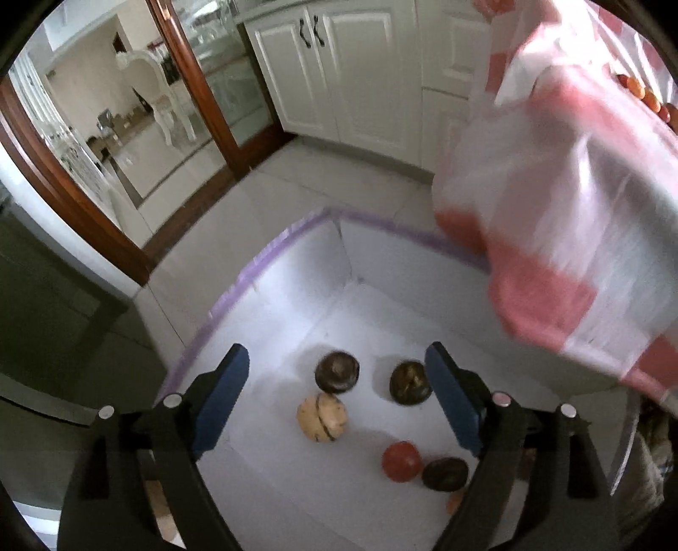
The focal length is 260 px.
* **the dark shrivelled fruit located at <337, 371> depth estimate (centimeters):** 22.3
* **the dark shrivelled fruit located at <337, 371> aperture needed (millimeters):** 40
